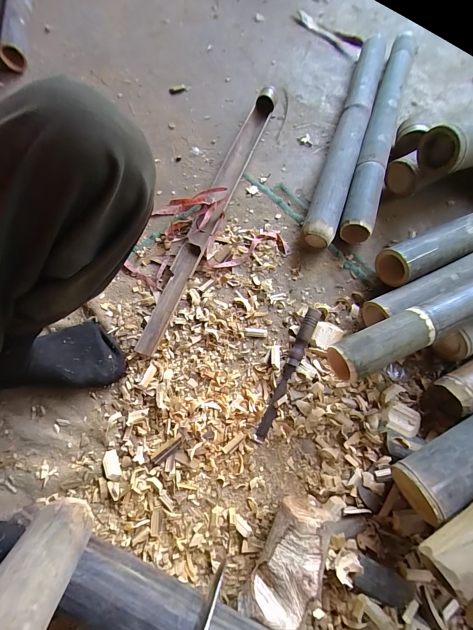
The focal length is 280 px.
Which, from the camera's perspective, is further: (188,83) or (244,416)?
(188,83)

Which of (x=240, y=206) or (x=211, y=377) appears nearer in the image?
(x=211, y=377)

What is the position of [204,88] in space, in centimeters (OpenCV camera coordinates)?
(-8.2, -57.8, 71.7)

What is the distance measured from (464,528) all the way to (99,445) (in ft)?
1.640

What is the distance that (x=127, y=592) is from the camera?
322mm

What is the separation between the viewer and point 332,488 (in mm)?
429

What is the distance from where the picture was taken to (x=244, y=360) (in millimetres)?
500

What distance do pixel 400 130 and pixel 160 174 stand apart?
53.6 cm

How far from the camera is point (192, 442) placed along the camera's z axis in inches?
17.54

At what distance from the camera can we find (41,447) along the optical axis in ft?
1.456

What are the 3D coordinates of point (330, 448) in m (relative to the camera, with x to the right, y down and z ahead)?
(0.150, 0.214, 0.450)

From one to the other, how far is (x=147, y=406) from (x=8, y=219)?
33.7cm

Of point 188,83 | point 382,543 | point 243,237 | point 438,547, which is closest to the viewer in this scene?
point 438,547

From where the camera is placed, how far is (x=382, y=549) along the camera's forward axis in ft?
1.324

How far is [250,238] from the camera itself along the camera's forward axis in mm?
573

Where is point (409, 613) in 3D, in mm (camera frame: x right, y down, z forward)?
(231, 398, 374)

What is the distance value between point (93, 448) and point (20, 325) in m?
0.241

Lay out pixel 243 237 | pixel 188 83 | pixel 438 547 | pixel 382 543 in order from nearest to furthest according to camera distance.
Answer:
pixel 438 547
pixel 382 543
pixel 243 237
pixel 188 83

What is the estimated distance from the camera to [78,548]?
264mm

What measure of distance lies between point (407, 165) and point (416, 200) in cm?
9.6

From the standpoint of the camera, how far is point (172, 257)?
55.8cm

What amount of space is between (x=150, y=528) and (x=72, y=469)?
0.149m

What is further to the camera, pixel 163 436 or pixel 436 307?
pixel 163 436
